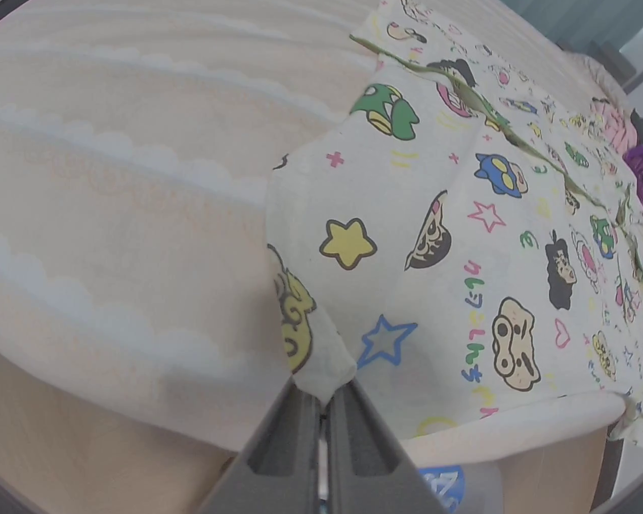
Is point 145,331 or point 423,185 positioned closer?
point 145,331

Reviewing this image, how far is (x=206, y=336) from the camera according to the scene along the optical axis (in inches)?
3.80

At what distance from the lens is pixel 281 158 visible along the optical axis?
0.13 metres

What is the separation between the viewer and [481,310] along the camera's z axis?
0.13 meters

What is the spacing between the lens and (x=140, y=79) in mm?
125

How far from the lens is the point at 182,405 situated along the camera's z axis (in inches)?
3.52

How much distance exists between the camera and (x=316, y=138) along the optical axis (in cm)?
13.9

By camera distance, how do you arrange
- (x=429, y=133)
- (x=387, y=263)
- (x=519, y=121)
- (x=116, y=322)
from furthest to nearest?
1. (x=519, y=121)
2. (x=429, y=133)
3. (x=387, y=263)
4. (x=116, y=322)

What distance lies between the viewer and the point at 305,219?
0.12 metres

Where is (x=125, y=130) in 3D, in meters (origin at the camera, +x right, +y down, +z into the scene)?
(-0.107, -0.067, 0.112)

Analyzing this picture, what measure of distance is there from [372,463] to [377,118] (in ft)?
0.55

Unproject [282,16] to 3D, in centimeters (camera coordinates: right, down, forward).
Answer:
(-3.7, -21.9, 18.2)

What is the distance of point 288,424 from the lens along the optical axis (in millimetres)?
66

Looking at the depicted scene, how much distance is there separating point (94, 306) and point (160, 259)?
0.04 meters

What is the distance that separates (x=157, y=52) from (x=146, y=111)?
0.07 metres

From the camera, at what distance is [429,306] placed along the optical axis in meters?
0.12

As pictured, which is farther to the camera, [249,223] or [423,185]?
[423,185]

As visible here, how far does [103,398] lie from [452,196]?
8.06 inches

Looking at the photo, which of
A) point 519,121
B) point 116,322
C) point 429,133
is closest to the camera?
point 116,322

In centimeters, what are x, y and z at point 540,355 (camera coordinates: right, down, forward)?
(13.5, 6.3, 13.0)

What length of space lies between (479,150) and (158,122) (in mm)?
216

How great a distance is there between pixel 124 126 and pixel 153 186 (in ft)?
0.16

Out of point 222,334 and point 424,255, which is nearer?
point 222,334
